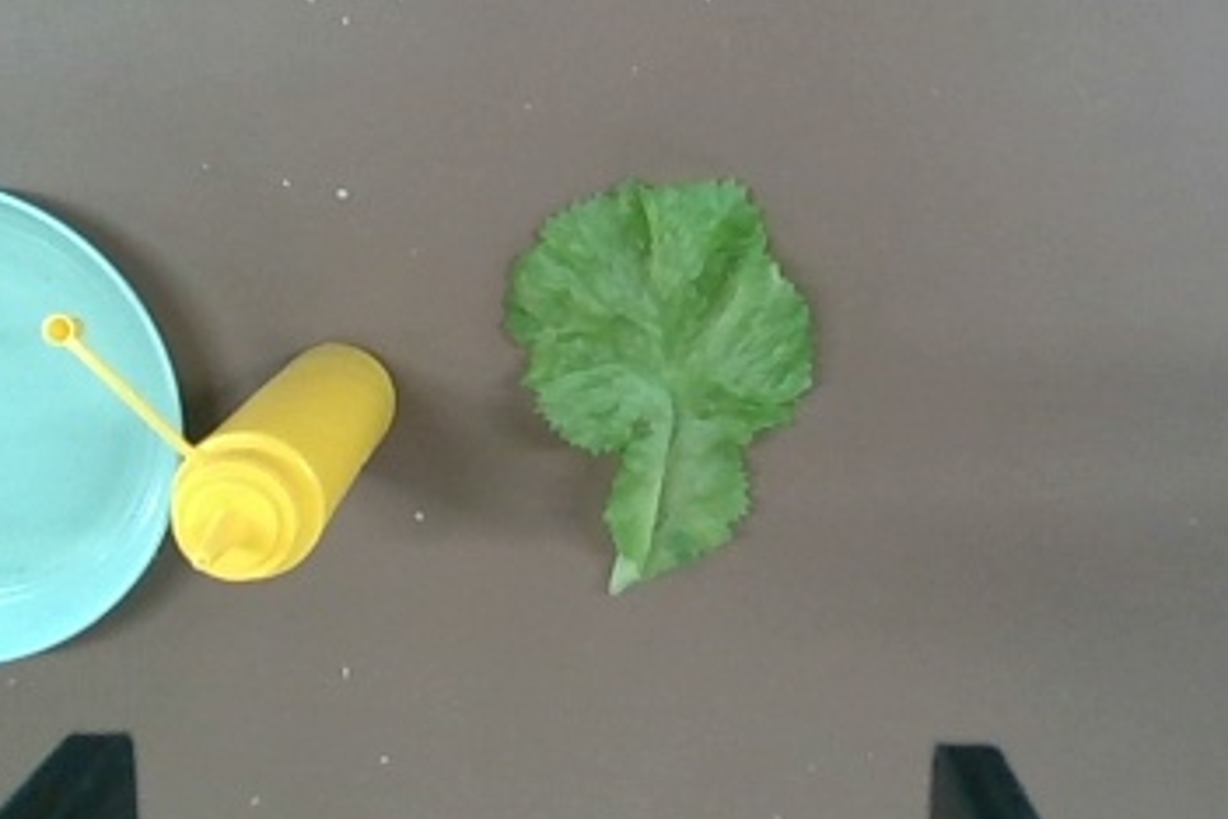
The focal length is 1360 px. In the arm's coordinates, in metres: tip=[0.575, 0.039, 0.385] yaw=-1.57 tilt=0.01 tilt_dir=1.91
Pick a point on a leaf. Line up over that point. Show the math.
Leaf: at (662, 327)
Spot straight below the gripper: (610, 319)
Offset right in the picture ≈ 0.021 m
Offset up in the picture ≈ -0.004 m
Picture right, in the arm's axes = (cos(yaw), sin(yaw)) = (cos(-1.57), sin(-1.57)) = (0.001, -1.000)
Picture up, in the arm's axes = (-sin(yaw), cos(yaw)) = (1.000, 0.001)
Move = offset right × picture right + offset up × picture up = 0.021 × (0.001, -1.000) + (-0.004) × (1.000, 0.001) = (-0.004, -0.021) m
New position = tip + move = (0.575, 0.039) + (-0.004, -0.021) = (0.571, 0.018) m
Length of the move = √((-0.004)² + (-0.021)²) = 0.021 m
Lined up before the move (within 0.02 m)? 0.021 ≥ 0.02, so no
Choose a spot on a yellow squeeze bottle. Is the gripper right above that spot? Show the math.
Yellow squeeze bottle: at (264, 484)
Spot straight below the gripper: (610, 319)
Offset right in the picture ≈ -0.101 m
Offset up in the picture ≈ -0.029 m
Picture right, in the arm's axes = (cos(yaw), sin(yaw)) = (cos(-1.57), sin(-1.57)) = (0.001, -1.000)
Picture up, in the arm's axes = (-sin(yaw), cos(yaw)) = (1.000, 0.001)
Move = offset right × picture right + offset up × picture up = -0.101 × (0.001, -1.000) + (-0.029) × (1.000, 0.001) = (-0.029, 0.101) m
New position = tip + move = (0.575, 0.039) + (-0.029, 0.101) = (0.546, 0.140) m
Length of the move = √((-0.029)² + 0.101²) = 0.105 m
Lined up (within 0.02 m)? 0.105 ≥ 0.02, so no
